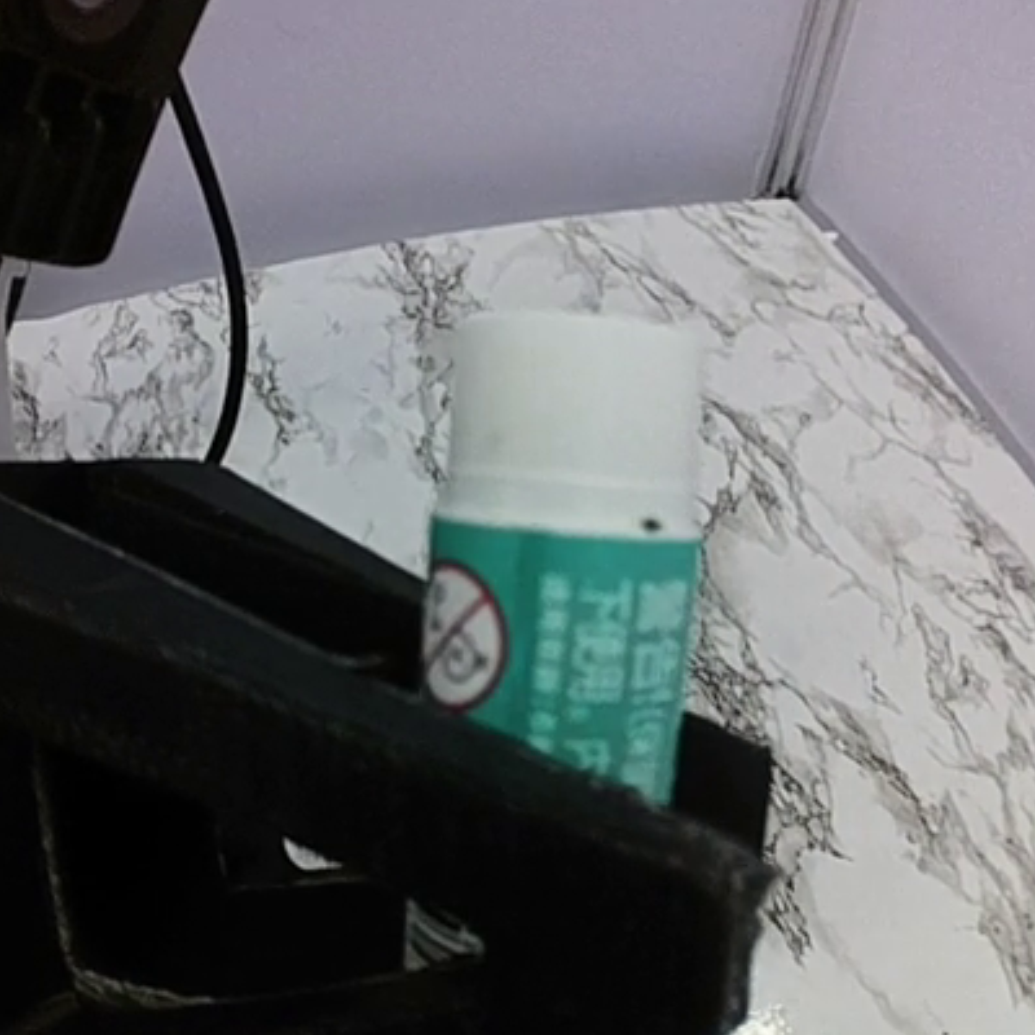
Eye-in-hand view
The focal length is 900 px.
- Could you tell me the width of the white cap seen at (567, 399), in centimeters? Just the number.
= 1
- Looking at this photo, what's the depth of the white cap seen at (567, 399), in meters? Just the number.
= 0.05
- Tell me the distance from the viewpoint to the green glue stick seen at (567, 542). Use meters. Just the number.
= 0.05
